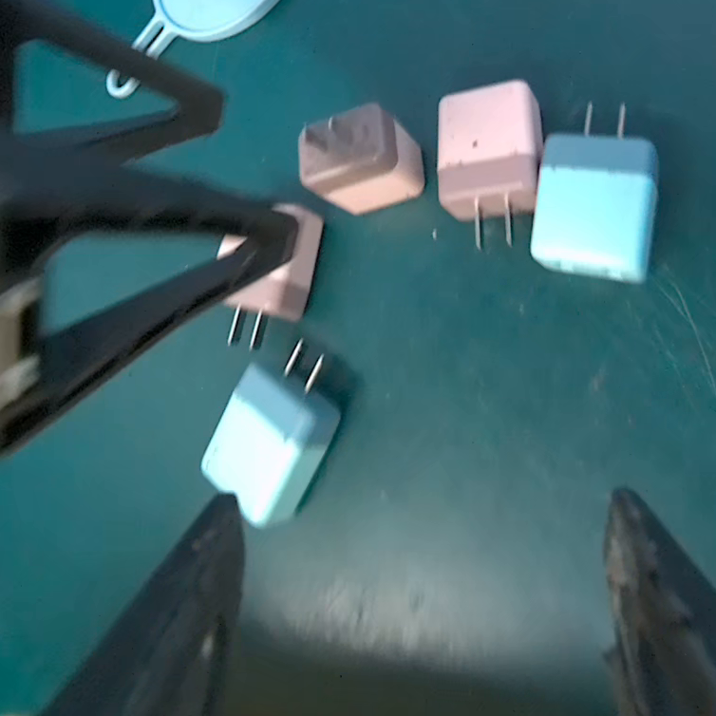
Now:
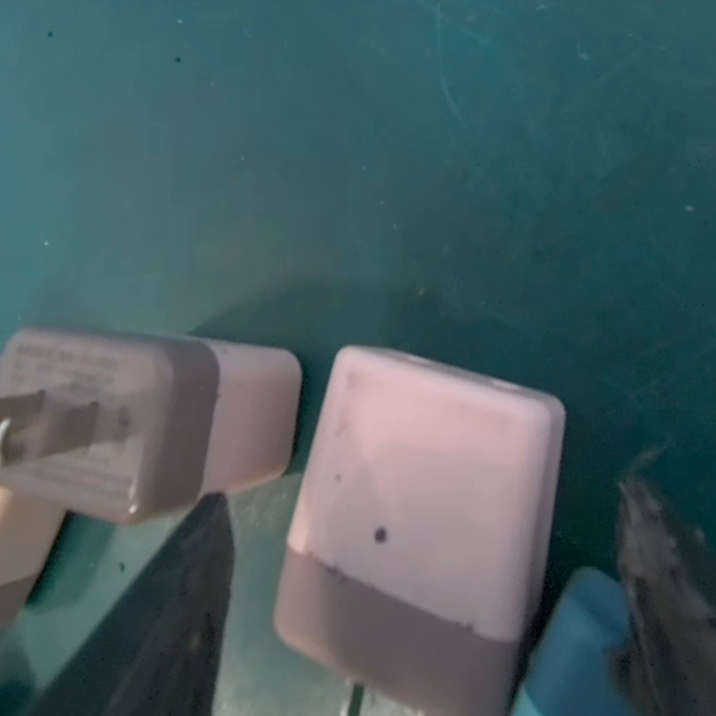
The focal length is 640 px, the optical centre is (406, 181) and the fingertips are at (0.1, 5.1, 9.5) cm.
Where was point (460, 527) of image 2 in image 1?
[504, 126]
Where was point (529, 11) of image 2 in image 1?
out of view
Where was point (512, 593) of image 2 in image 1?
[529, 138]
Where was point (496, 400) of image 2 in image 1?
[504, 85]
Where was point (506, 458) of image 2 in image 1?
[514, 99]
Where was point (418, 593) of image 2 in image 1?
[494, 153]
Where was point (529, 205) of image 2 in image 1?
[504, 40]
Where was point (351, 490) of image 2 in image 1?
[459, 136]
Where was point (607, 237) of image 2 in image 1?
[538, 39]
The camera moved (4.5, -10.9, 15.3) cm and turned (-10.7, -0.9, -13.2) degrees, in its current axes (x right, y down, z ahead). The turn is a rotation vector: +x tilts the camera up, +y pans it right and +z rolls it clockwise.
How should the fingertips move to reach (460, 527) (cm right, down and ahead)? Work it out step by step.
Match in image 1: (504, 126)
Lens distortion: small
Corrected for the turn = (504, 126) rotated by (10.7, 0.9, 13.2) degrees = (542, 29)
Shift in y = 29 - 527 = -498 px
Pixels from centre = 29 - 181 = -152 px
Depth = (focal length × move down - pixels from centre × move ahead) / shift = (640 × (-10.9) - (-152) × 15.3) / (-498) = (-6976 - (-2325.6)) / (-498) = -4650.4 / (-498) = 9.3 cm
Right of the camera ≈ 0.8 cm
Down from the camera ≈ 4.7 cm
Offset = (right, down, depth) - fingertips = (0.8, 4.7, 9.3) - (0.1, 5.1, 9.5) = (0.7, -0.4, -0.2) cm
Between the fingers? yes
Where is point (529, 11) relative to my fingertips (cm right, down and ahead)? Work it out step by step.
Match in image 1: out of view, so can't triangulate
Depth ≈ 14.5 cm
Right of the camera ≈ 2.8 cm
Down from the camera ≈ -3.6 cm
Offset = (right, down, depth) - fingertips = (2.8, -3.6, 14.5) - (0.1, 5.1, 9.5) = (2.7, -8.7, 5.0) cm
Between the fingers? no
